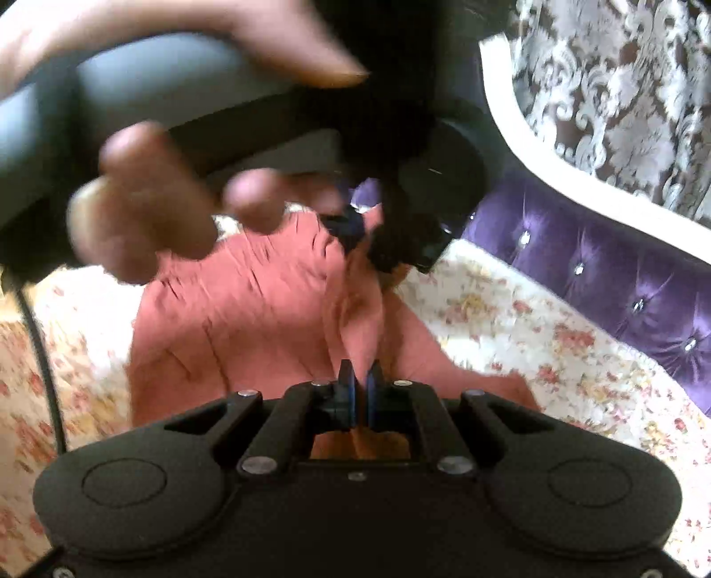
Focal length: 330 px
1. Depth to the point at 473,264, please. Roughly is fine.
Roughly 42 cm.
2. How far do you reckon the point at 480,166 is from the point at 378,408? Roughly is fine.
Roughly 8 cm.
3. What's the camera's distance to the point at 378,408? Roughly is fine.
Roughly 9 cm.
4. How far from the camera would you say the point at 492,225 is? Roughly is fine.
Roughly 47 cm.
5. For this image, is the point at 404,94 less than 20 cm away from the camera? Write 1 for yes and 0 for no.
1
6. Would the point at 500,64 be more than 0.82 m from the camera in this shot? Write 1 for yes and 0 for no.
0
